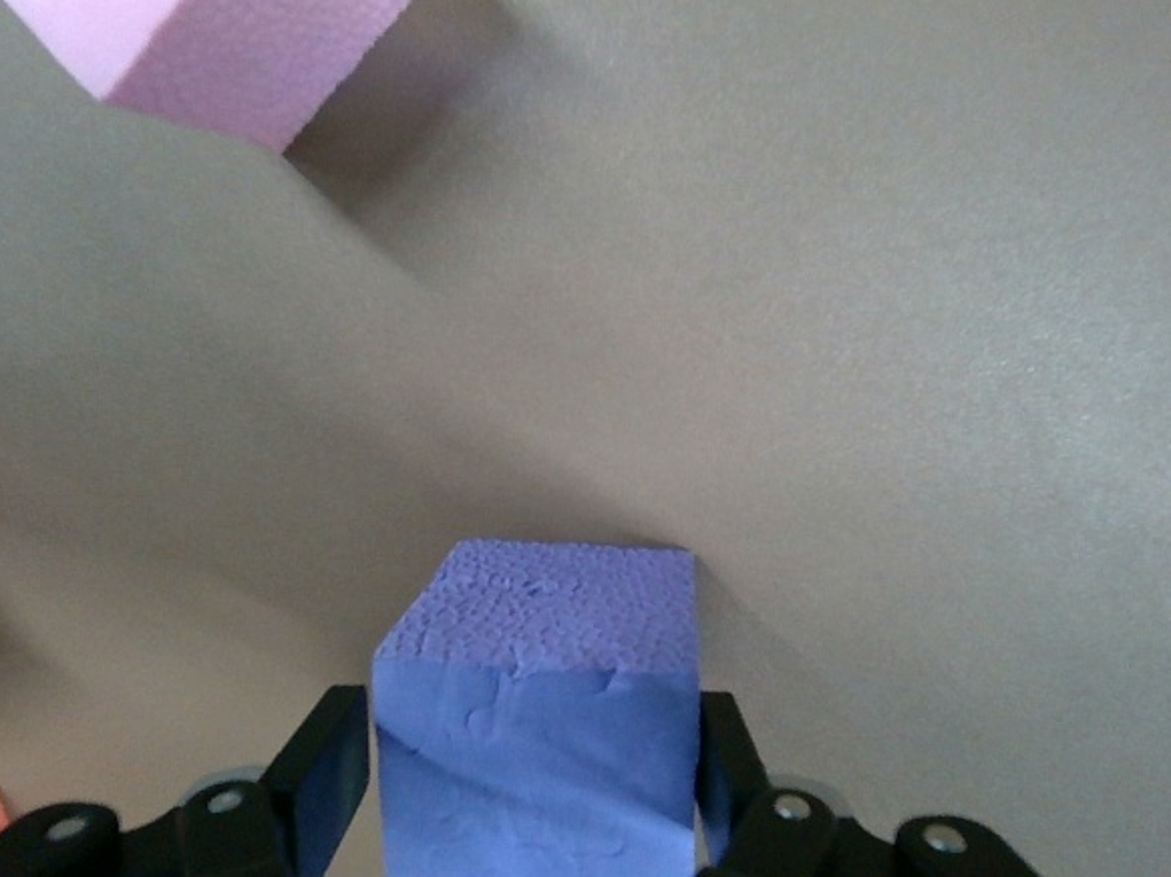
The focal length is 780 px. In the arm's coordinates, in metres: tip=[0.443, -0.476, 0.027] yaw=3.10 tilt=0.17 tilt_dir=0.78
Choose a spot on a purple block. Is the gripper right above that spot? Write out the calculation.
Purple block: at (536, 684)
Where the gripper would land: (530, 747)
Error right in the image ≈ 0.007 m
Error up in the image ≈ 0.028 m
Image right, in the arm's axes = (cos(yaw), sin(yaw)) = (cos(3.10), sin(3.10)) = (-0.999, 0.042)
Image up, in the arm's axes = (-sin(yaw), cos(yaw)) = (-0.042, -0.999)
Move = error right × image right + error up × image up = 0.007 × (-0.999, 0.042) + 0.028 × (-0.042, -0.999) = (-0.008, -0.028) m
Goal = tip + move = (0.443, -0.476) + (-0.008, -0.028) = (0.435, -0.504) m
Distance to move = √((-0.008)² + (-0.028)²) = 0.029 m
Lined up (within 0.02 m)? 0.029 ≥ 0.02, so no
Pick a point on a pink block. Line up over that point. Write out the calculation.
Pink block: at (226, 47)
Where the gripper would land: (530, 747)
Error right in the image ≈ -0.046 m
Error up in the image ≈ 0.135 m
Image right, in the arm's axes = (cos(yaw), sin(yaw)) = (cos(3.10), sin(3.10)) = (-0.999, 0.042)
Image up, in the arm's axes = (-sin(yaw), cos(yaw)) = (-0.042, -0.999)
Move = error right × image right + error up × image up = -0.046 × (-0.999, 0.042) + 0.135 × (-0.042, -0.999) = (0.040, -0.137) m
Goal = tip + move = (0.443, -0.476) + (0.040, -0.137) = (0.483, -0.613) m
Distance to move = √(0.040² + (-0.137)²) = 0.143 m
Lined up before the move (within 0.02 m)? 0.143 ≥ 0.02, so no
